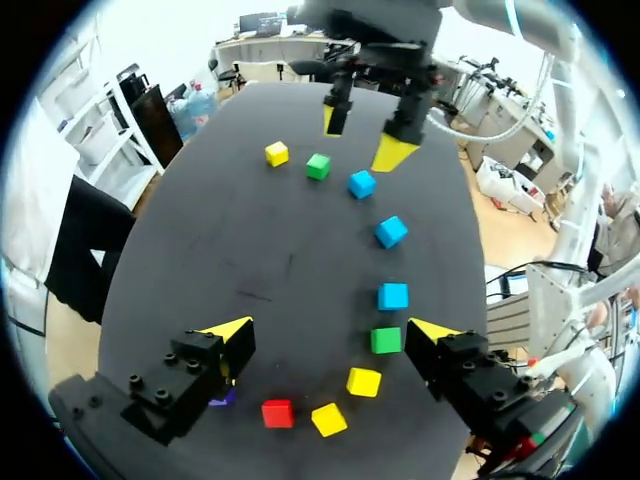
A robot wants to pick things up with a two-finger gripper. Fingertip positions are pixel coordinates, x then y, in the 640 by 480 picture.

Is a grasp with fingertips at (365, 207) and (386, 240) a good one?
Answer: No

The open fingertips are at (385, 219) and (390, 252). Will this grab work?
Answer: Yes

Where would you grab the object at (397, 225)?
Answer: [[367, 241], [409, 229]]

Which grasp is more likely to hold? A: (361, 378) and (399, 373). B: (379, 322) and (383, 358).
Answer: B

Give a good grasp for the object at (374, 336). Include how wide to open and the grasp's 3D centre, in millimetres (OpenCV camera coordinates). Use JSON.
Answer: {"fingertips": [[365, 324], [399, 354]], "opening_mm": 63, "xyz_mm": [68, 122, 243]}

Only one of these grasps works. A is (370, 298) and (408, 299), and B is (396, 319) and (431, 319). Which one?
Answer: A

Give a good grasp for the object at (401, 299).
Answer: [[362, 296], [415, 301]]

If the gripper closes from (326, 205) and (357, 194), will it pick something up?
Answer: No

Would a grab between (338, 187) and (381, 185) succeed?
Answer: Yes

